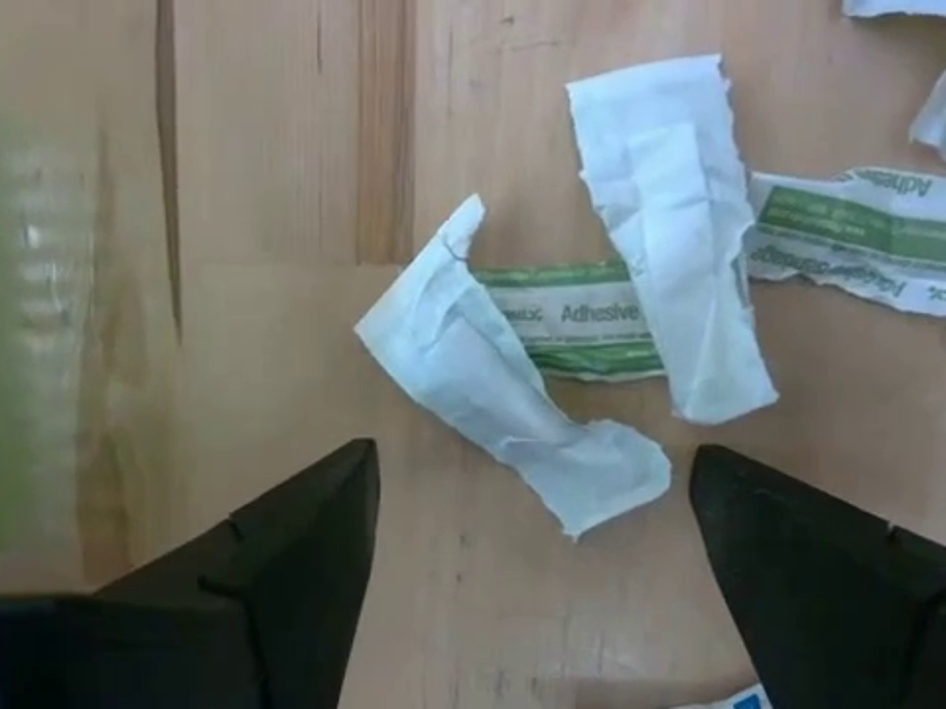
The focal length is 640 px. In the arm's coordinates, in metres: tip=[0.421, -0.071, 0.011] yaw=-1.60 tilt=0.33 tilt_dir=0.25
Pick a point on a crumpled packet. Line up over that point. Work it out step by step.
Crumpled packet: pixel (540, 355)
Going straight down, the gripper lands at: (545, 471)
Offset right in the picture ≈ -0.001 m
Offset up in the picture ≈ 0.020 m
Picture right, in the arm's axes = (cos(yaw), sin(yaw)) = (cos(-1.60), sin(-1.60)) = (-0.029, -1.000)
Picture up, in the arm's axes = (-sin(yaw), cos(yaw)) = (1.000, -0.029)
Move = offset right × picture right + offset up × picture up = -0.001 × (-0.029, -1.000) + 0.020 × (1.000, -0.029) = (0.020, 0.000) m
New position = tip + move = (0.421, -0.071) + (0.020, 0.000) = (0.441, -0.071) m
Length of the move = √(0.020² + 0.000²) = 0.02000 m
Lined up already (within 0.02 m)? 0.02000 ≥ 0.02, so no
